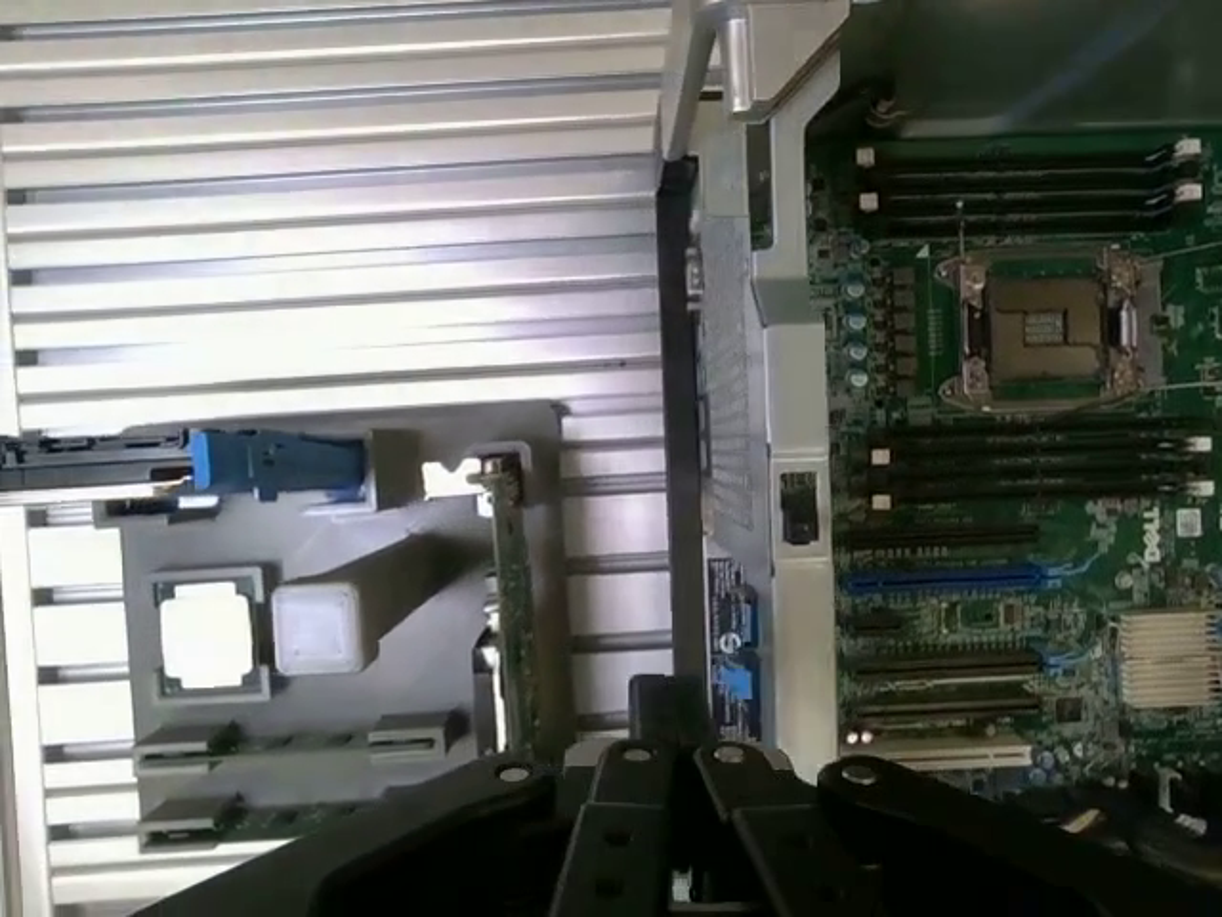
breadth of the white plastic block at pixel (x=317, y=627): 1 inch
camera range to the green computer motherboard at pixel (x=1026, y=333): 14 inches
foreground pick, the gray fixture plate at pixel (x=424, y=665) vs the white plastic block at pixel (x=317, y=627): the white plastic block
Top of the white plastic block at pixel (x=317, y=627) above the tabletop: 6 inches
